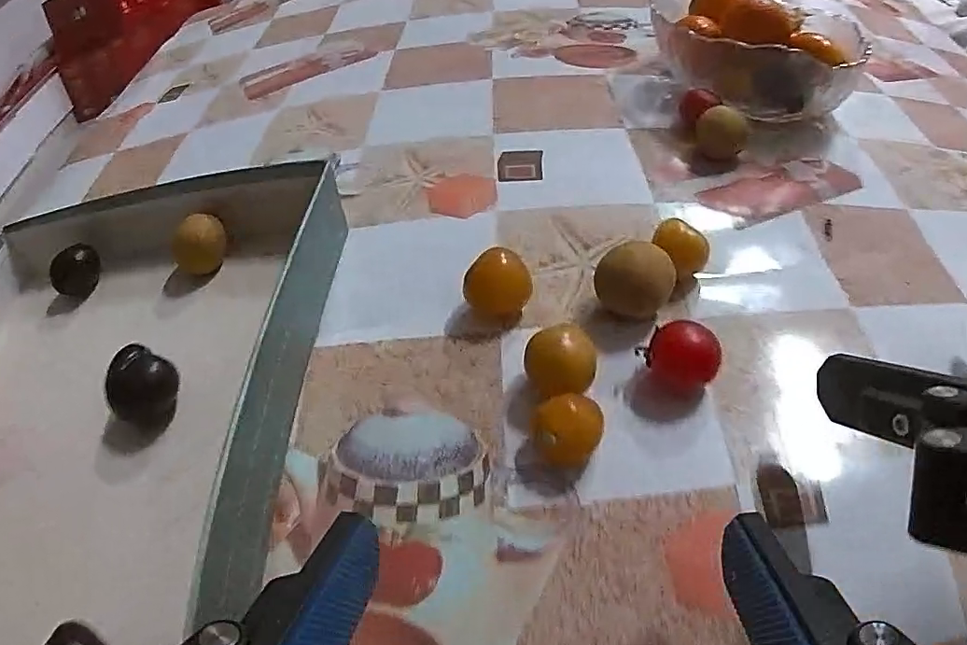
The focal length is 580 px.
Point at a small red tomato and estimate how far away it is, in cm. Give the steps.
Position in the image: (681, 352)
Endpoints: (654, 334), (715, 375)
Size in the image = sqrt((715 - 654)^2 + (375 - 334)^2) = 73 px
Real size: about 2.2 cm
Distance = focal length * real size / size in the image = 580 * 2.2 / 73 = 17.5 cm
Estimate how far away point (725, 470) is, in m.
0.161
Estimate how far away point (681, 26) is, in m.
0.247
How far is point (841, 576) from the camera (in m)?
0.140
